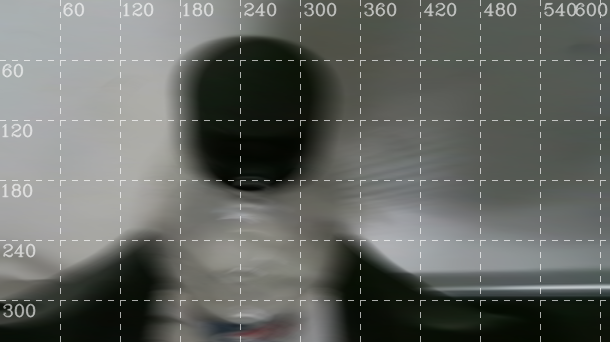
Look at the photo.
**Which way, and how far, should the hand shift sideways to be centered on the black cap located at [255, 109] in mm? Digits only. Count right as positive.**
+4

